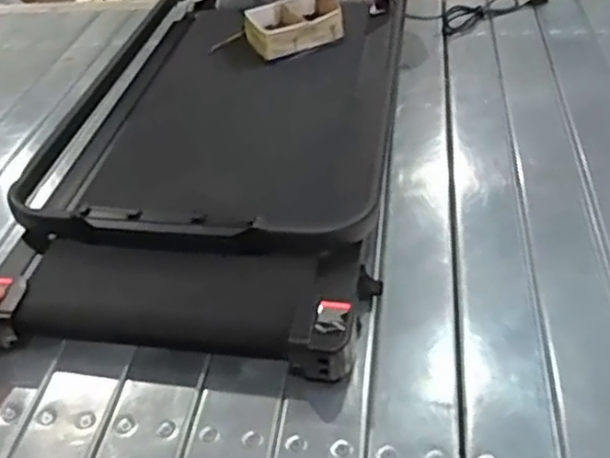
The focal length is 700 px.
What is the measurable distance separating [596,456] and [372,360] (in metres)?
0.257

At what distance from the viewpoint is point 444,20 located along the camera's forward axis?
5.407 feet

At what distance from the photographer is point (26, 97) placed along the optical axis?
1.606 metres

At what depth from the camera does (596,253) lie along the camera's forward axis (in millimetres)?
1005

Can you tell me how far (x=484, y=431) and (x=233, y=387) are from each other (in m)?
0.293

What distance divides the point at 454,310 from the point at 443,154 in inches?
14.04

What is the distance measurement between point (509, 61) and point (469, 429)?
36.75 inches

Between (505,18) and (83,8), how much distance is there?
3.925 feet

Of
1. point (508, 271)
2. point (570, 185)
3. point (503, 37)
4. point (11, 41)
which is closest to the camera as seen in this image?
point (508, 271)

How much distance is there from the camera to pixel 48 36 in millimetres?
1906

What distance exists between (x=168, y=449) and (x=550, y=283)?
54.2 cm

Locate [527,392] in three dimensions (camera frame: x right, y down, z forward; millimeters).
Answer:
(249, 183, 810)

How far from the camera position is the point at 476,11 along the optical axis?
5.467 ft

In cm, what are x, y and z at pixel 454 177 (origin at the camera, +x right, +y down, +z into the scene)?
(24.0, -8.4, 114.5)

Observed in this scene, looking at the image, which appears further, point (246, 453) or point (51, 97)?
point (51, 97)

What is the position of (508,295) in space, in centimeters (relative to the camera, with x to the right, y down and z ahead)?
(26.6, 8.7, 93.9)

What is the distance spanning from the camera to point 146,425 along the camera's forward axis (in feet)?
2.654

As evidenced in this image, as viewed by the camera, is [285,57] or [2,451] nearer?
[2,451]

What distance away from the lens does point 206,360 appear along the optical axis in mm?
891

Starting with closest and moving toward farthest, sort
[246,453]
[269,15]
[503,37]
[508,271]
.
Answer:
[246,453] → [508,271] → [269,15] → [503,37]

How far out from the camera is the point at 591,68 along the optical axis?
1420 millimetres

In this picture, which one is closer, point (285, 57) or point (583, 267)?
point (583, 267)

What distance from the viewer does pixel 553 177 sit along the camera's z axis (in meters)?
1.148
